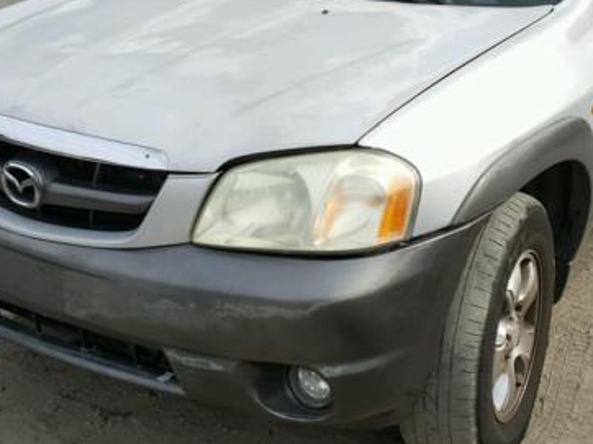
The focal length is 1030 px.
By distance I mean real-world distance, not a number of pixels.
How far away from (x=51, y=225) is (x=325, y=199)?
706mm

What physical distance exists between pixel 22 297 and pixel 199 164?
589 millimetres

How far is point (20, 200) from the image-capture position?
101 inches

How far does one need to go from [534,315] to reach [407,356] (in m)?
0.74

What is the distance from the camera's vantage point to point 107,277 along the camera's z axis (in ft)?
7.89

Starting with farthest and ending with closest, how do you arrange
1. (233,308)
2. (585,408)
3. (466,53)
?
(585,408) > (466,53) > (233,308)

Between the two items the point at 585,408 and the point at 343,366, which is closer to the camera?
the point at 343,366

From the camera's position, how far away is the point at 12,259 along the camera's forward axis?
2.56 meters

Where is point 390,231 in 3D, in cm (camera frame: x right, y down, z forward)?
(21, 2, 233)

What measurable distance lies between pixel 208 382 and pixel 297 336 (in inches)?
10.9

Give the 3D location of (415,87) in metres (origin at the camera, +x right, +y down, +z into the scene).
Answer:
(0.29, -0.33, 2.53)

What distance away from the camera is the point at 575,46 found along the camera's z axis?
2967 mm

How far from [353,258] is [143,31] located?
113 cm

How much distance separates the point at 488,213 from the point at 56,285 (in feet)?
3.50

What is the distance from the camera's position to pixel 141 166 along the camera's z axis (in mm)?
2393

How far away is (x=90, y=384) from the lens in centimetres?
338

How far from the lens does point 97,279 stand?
2423 millimetres

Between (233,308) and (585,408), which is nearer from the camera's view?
(233,308)

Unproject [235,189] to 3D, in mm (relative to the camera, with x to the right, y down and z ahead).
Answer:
(-140, -75, 2351)

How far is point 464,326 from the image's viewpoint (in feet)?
8.33

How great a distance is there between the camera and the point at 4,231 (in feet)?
8.46

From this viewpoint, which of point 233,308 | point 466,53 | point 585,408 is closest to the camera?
point 233,308

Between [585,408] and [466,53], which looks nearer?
[466,53]
